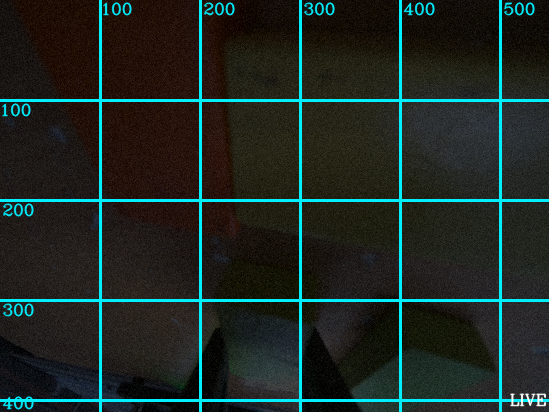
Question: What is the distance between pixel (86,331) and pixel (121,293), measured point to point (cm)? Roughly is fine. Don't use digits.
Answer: Ten centimetres.

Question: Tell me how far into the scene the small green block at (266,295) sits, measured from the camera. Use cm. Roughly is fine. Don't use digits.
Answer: Seven centimetres.

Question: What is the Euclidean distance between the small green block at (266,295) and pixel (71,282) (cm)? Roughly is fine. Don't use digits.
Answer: Eleven centimetres.

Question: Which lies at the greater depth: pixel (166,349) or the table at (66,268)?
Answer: Pixel (166,349).

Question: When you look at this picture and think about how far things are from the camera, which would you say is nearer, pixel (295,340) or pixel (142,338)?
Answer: Pixel (295,340).

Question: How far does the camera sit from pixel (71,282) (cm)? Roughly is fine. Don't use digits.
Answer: Eleven centimetres.

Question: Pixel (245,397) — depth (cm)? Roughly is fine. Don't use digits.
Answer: Nineteen centimetres.

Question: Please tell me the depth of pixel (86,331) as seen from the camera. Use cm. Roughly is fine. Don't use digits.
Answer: Sixteen centimetres.

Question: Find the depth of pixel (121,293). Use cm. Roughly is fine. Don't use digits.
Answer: Eleven centimetres.

